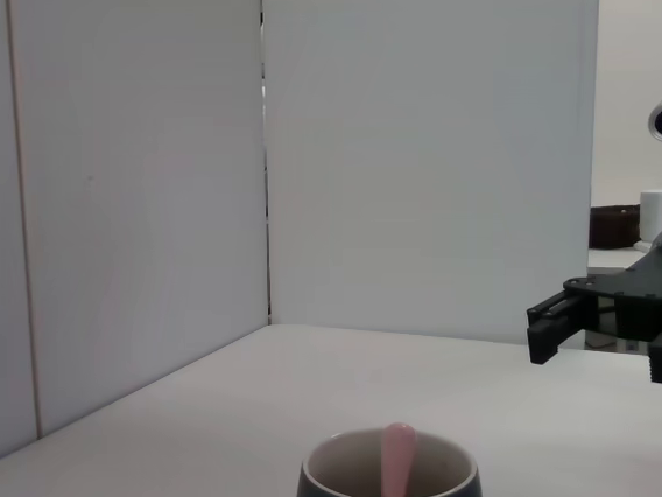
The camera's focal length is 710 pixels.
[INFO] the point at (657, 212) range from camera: 1.59 meters.
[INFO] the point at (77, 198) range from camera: 0.63 meters.
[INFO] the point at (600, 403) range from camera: 0.65 meters.
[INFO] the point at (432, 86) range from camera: 0.86 meters.
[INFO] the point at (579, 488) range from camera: 0.49 meters.
